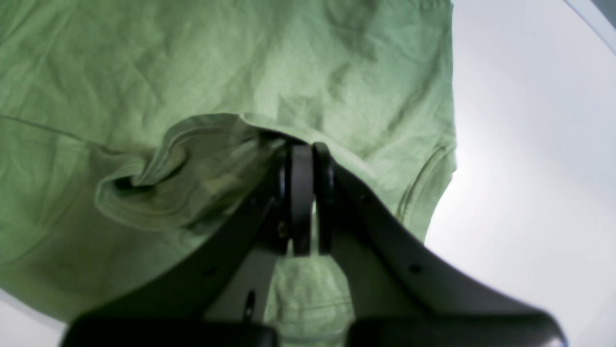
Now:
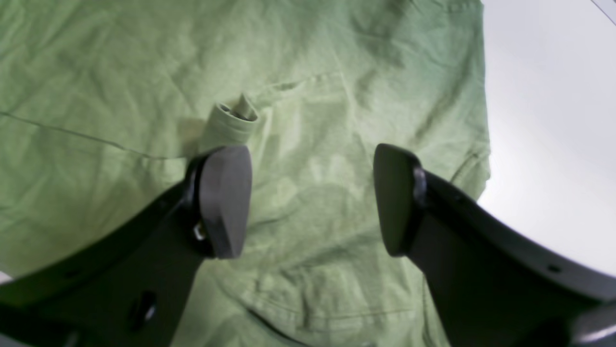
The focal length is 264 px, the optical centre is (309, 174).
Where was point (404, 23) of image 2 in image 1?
[377, 18]
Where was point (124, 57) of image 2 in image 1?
[82, 40]
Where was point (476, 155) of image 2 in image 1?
[444, 148]
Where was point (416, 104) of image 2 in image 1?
[388, 98]
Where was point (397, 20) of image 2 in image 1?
[371, 14]
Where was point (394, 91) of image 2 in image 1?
[367, 85]
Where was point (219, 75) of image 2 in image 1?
[188, 64]
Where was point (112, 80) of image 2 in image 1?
[69, 65]
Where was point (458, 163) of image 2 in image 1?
[427, 155]
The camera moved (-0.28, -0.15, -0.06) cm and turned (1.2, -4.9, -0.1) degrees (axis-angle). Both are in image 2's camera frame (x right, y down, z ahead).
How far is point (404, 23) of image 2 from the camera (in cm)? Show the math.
In image 1: (377, 18)
Lens distortion: small
Corrected for the turn = (377, 18) rotated by (-1.2, 4.9, 0.1) degrees = (401, 22)
Disparity in x = 401 - 404 = -3 px, too small to triangulate
Depth ≈ 23.0 cm
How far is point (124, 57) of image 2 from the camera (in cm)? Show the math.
In image 1: (82, 40)
Lens distortion: small
Corrected for the turn = (82, 40) rotated by (-1.2, 4.9, 0.1) degrees = (121, 55)
Disparity in x = 121 - 124 = -3 px, too small to triangulate
Depth ≈ 18.7 cm
